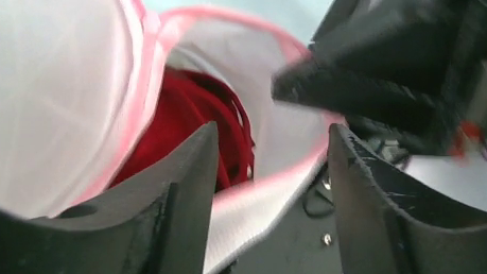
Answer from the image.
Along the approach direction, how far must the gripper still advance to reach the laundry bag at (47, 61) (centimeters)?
9.9 cm.

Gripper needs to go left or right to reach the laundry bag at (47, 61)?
Left.

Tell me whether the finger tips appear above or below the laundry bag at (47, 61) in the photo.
Below.

